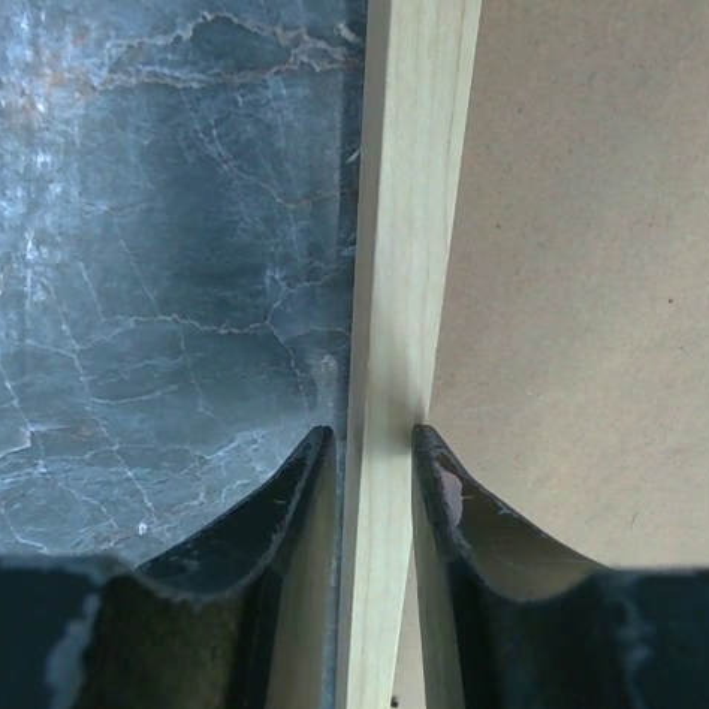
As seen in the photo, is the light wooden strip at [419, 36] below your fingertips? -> no
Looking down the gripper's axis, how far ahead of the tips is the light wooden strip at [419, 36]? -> 0.031 m
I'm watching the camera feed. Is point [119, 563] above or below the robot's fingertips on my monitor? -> below
